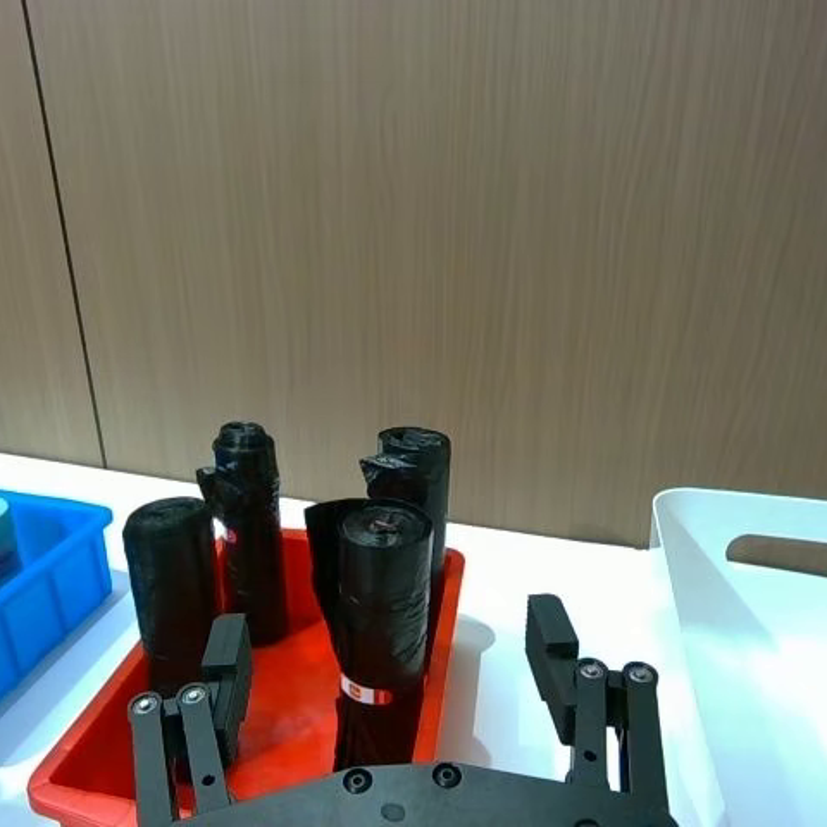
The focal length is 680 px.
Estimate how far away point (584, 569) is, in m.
0.582
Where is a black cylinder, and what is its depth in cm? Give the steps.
Pixel: (171, 533)
Edges: (135, 602), (215, 592)
Span in pixels = √((215 - 135)² + (602 - 592)²) = 81 px
Physical span ≈ 4.0 cm
Depth = focal length · physical span / span in pixels = 680 · 4.0 / 81 = 33.6 cm
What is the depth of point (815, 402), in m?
0.519
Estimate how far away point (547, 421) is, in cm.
59.2
